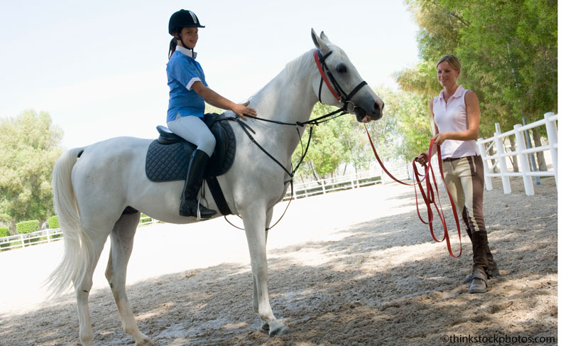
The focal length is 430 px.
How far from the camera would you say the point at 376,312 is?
3.79m

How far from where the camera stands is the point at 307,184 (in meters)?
35.6

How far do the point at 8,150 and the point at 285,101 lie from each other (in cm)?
4631

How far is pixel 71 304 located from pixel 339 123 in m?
45.1

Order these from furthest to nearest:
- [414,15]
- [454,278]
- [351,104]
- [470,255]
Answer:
[414,15] → [470,255] → [454,278] → [351,104]

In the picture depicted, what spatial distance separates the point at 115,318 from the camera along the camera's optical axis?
5.38 meters

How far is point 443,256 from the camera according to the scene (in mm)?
5543

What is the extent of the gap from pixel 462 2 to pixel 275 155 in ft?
32.4

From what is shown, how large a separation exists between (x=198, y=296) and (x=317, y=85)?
11.5ft

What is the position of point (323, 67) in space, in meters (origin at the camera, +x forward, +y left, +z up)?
(3.80, -0.35, 0.92)

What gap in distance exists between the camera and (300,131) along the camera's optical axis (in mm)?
4059

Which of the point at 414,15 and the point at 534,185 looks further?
the point at 414,15

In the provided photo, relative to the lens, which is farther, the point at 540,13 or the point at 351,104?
the point at 540,13

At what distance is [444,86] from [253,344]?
297 centimetres

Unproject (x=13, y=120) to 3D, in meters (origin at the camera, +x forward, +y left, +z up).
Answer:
(44.03, 27.46, 5.34)

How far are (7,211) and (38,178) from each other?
13.2 ft

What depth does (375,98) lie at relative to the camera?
3676 millimetres

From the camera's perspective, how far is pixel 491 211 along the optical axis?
865 centimetres

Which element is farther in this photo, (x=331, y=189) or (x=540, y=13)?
(x=331, y=189)

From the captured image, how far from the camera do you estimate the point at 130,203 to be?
409 centimetres

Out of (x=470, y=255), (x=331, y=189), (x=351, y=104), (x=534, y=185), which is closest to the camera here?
(x=351, y=104)

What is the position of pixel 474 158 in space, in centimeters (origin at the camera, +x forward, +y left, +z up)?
(405, -178, 13)

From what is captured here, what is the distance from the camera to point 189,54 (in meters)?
3.99
